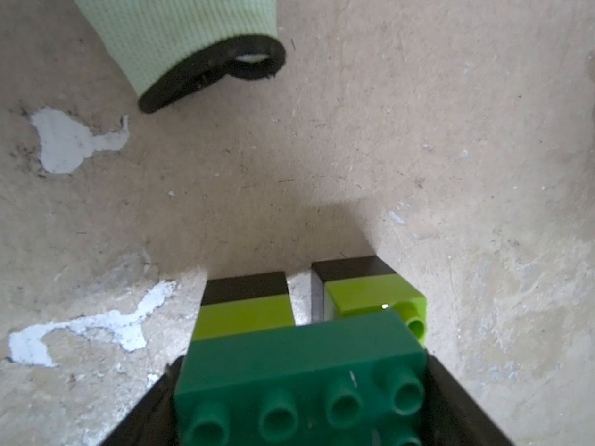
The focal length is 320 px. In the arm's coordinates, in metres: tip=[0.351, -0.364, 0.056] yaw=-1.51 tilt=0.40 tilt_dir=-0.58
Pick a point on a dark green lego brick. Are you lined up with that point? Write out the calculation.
Dark green lego brick: at (299, 403)
Going straight down, the gripper lands at: (309, 374)
Error right in the image ≈ -0.007 m
Error up in the image ≈ 0.005 m, ignoring height (the point only appears below the landing spot because of the viewpoint)
Image right, in the arm's axes = (cos(yaw), sin(yaw)) = (cos(-1.51), sin(-1.51)) = (0.061, -0.998)
Image up, in the arm's axes = (-sin(yaw), cos(yaw)) = (0.998, 0.061)
Move = error right × image right + error up × image up = -0.007 × (0.061, -0.998) + 0.005 × (0.998, 0.061) = (0.005, 0.007) m
Goal = tip + move = (0.351, -0.364) + (0.005, 0.007) = (0.356, -0.357) m
Distance to move = √(0.005² + 0.007²) = 0.009 m
Lined up (within 0.02 m)? 0.009 < 0.02, so yes
